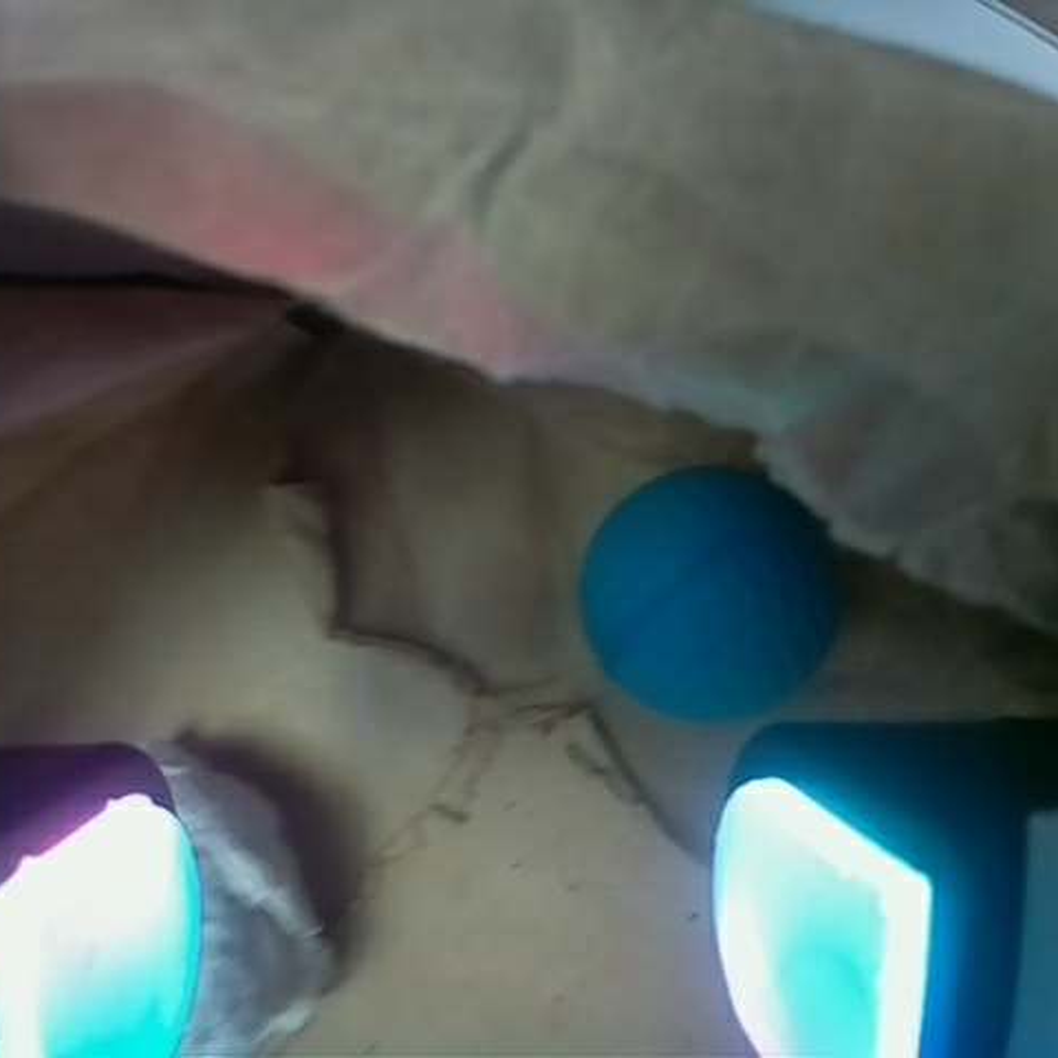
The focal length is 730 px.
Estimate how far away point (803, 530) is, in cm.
10.6
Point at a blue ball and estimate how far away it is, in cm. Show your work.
Pixel: (710, 574)
Endpoints: (619, 504), (798, 683)
Apparent size = sqrt((798 - 619)^2 + (683 - 504)^2) = 253 px
Real size: about 3.7 cm
Distance = focal length * real size / apparent size = 730 * 3.7 / 253 = 10.7 cm
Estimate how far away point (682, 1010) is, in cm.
13.1
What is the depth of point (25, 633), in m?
0.136
